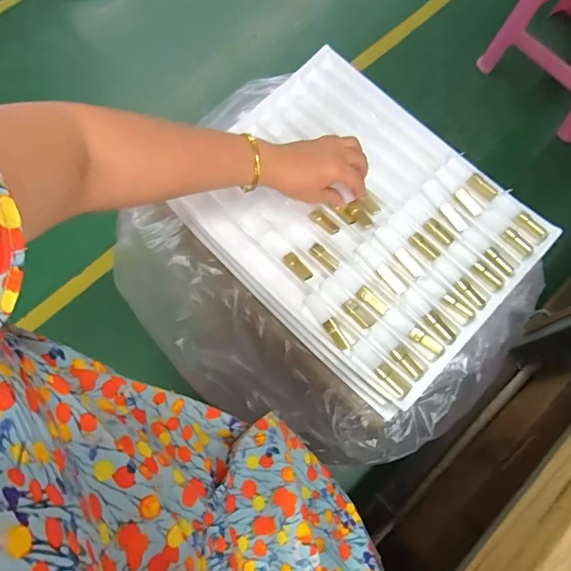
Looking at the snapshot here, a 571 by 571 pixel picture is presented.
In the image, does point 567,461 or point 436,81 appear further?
point 436,81

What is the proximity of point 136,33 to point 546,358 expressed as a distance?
156.1 centimetres

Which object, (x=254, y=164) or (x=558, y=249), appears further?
(x=558, y=249)

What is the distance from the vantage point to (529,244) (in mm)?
536

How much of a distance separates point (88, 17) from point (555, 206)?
4.925 ft

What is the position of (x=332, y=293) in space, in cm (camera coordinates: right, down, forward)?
(5.5, 1.0, 51.3)

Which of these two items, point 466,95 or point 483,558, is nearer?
point 483,558

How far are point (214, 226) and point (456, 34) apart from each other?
1162 millimetres

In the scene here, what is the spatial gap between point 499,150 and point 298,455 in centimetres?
108.7

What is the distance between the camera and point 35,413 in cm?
19.8

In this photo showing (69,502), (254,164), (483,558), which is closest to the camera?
(69,502)

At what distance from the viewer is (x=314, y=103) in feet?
1.98

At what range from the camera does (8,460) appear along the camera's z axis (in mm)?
172

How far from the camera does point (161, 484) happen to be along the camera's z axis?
297 mm

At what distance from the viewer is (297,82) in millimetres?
605

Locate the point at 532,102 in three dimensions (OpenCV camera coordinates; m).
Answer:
(0.676, -0.499, 1.188)

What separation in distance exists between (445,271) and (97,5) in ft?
4.89

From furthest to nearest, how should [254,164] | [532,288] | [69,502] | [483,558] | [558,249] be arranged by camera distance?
[558,249] → [532,288] → [254,164] → [483,558] → [69,502]

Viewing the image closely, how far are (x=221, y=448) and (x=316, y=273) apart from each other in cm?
22.9

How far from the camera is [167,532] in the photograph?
10.32 inches

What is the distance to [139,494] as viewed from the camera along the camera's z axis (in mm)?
258

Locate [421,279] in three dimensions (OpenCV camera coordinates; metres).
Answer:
(0.161, -0.007, 0.516)

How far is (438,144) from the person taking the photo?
0.58 meters
